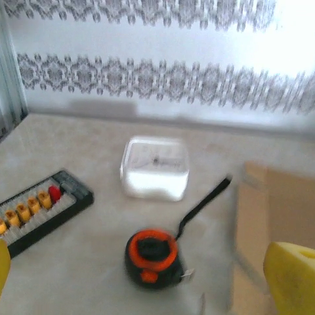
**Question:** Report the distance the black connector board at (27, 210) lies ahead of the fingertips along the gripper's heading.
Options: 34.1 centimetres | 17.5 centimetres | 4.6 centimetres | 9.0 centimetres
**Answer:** 17.5 centimetres

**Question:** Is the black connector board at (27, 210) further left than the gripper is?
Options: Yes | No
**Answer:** Yes

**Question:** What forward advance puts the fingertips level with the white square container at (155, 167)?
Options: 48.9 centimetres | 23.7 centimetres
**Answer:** 23.7 centimetres

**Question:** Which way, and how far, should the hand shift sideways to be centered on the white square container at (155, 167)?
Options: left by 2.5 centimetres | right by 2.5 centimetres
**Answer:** right by 2.5 centimetres

